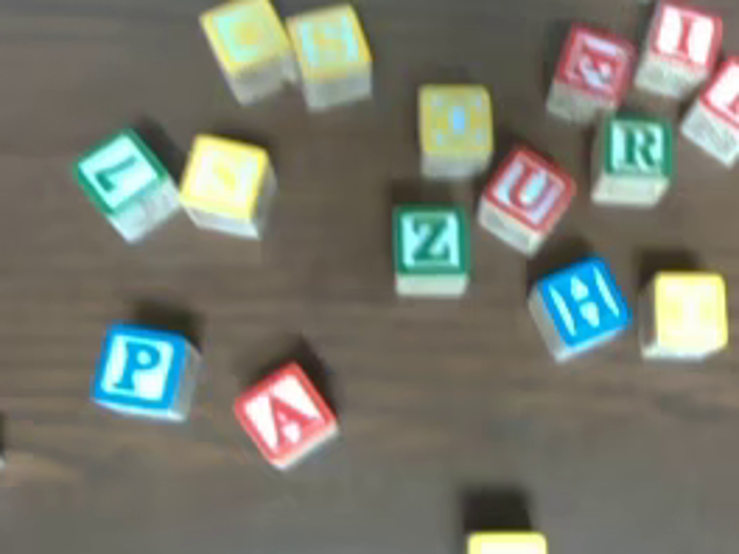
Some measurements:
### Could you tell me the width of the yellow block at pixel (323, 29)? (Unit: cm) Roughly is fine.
3 cm

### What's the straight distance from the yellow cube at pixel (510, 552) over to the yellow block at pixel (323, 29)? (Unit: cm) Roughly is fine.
23 cm

